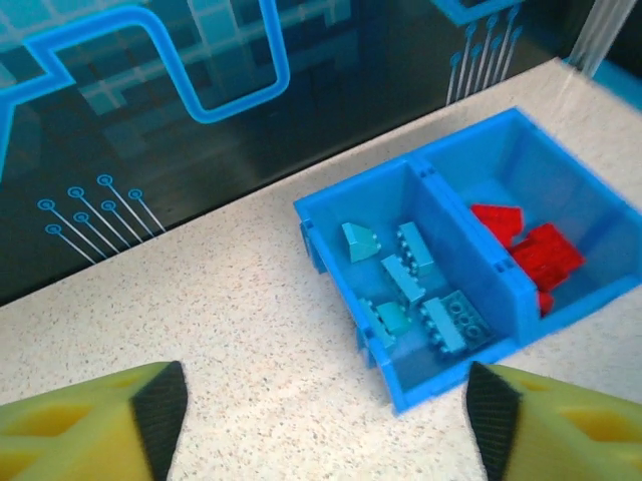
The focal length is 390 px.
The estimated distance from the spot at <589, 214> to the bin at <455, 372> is 23.6 cm.
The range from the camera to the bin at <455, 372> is 38.2 cm.
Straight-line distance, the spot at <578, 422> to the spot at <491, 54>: 67.5 cm.
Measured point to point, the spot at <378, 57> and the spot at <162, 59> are 27.9 cm apart.
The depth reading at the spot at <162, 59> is 40.7 cm.
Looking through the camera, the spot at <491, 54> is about 61.5 cm away.
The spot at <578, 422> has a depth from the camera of 7.0 cm.
